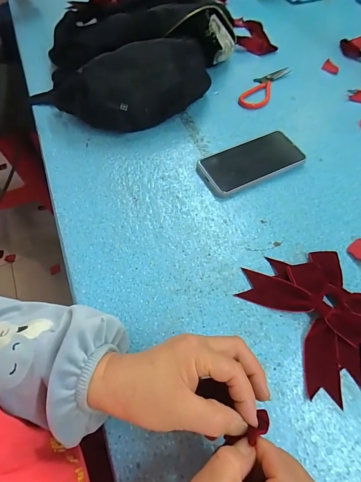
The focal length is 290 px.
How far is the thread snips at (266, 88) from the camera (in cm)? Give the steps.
Edges: (285, 67), (247, 109)
Actual size parallel to the image plane: about 10.9 cm
Apparent size = sqrt((285 - 247)^2 + (109 - 67)^2) = 57 px
Depth = focal length * actual size / apparent size = 290 * 10.9 / 57 = 55.5 cm
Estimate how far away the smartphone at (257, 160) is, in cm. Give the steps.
Edges: (204, 182), (292, 142)
Actual size parallel to the image plane: about 15.1 cm
Apparent size = sqrt((292 - 204)^2 + (182 - 142)^2) = 97 px
Depth = focal length * actual size / apparent size = 290 * 15.1 / 97 = 45.1 cm
